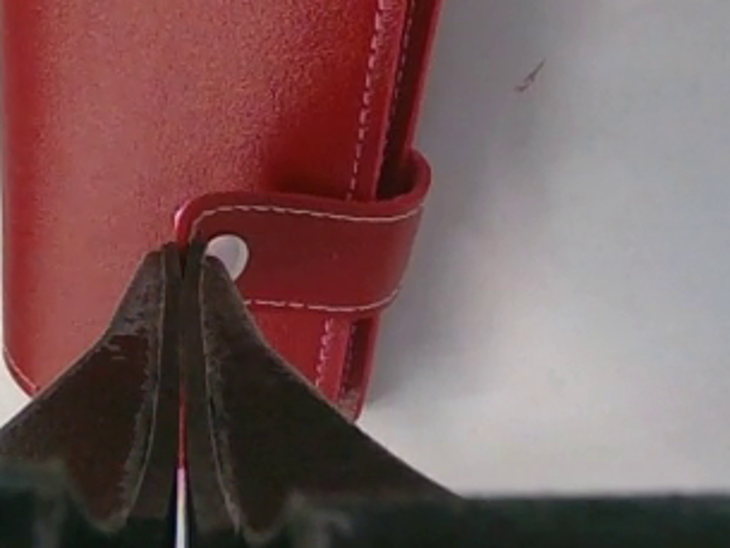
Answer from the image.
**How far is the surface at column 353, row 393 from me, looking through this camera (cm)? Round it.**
18cm.

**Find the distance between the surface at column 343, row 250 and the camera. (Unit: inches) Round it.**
6in.

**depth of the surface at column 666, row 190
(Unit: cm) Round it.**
17cm.

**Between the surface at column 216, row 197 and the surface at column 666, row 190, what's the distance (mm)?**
71mm.

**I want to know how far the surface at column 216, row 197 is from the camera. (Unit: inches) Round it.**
6in.

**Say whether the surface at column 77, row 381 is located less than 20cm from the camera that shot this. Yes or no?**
Yes.

